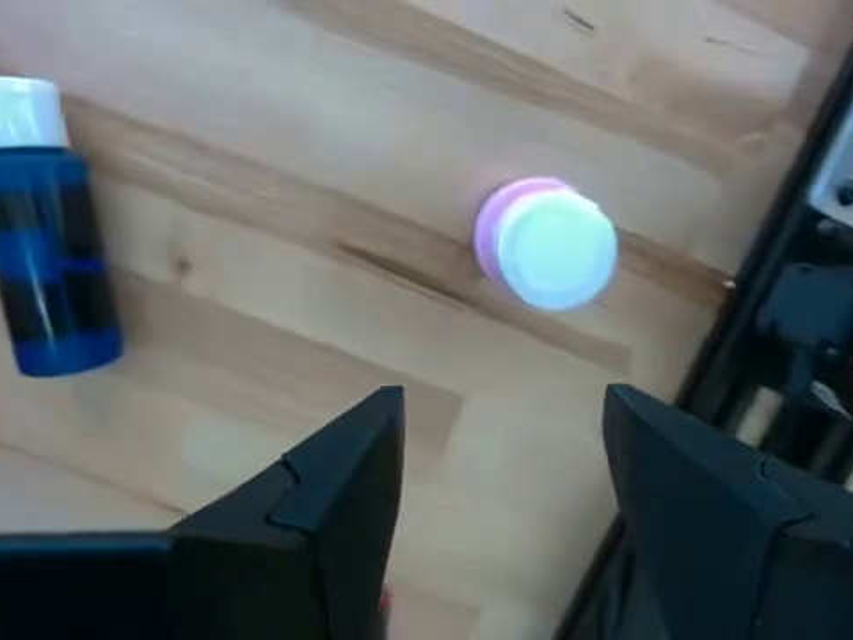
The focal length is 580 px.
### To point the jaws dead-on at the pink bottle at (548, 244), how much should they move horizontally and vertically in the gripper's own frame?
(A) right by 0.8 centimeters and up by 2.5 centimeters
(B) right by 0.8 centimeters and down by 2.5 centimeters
A

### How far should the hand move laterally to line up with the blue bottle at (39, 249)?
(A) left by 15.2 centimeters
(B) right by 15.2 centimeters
A

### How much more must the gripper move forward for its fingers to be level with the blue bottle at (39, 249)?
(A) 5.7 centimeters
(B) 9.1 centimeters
B

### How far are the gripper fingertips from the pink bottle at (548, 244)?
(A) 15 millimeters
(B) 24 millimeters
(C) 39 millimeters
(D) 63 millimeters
C

